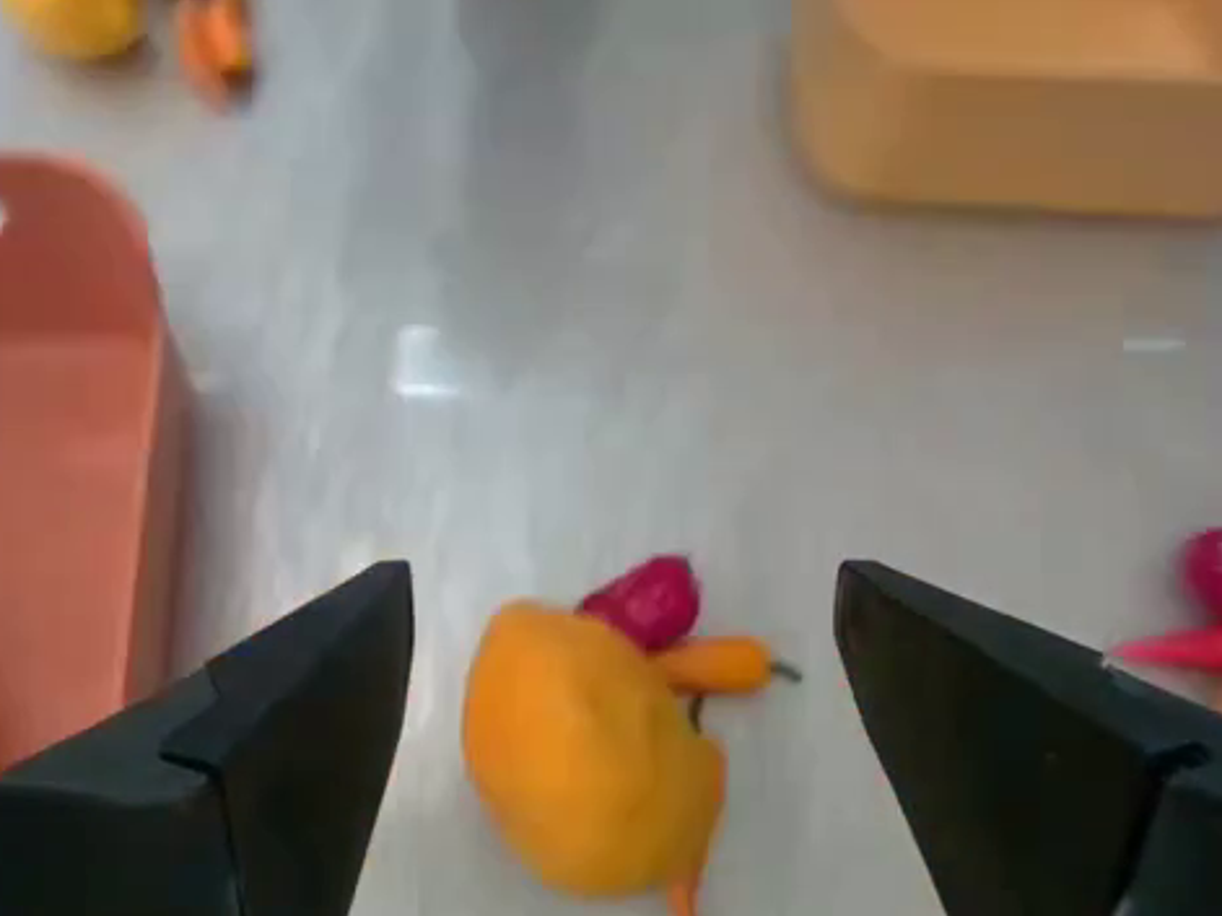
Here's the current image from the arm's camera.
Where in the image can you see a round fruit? (x=587, y=751)
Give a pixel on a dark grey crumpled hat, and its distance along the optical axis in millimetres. no dark grey crumpled hat visible
